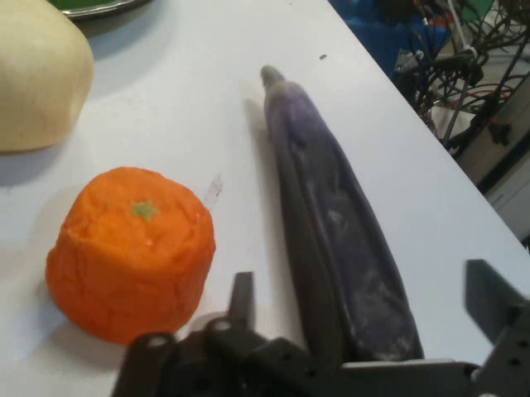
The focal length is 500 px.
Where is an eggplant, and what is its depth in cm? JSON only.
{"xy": [332, 215], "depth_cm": 24.5}
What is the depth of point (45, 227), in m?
0.22
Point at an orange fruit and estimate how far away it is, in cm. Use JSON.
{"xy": [132, 249], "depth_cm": 17.0}
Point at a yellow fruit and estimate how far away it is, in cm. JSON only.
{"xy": [32, 75], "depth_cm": 20.2}
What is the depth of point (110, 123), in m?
0.27
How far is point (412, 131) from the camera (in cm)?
34.8
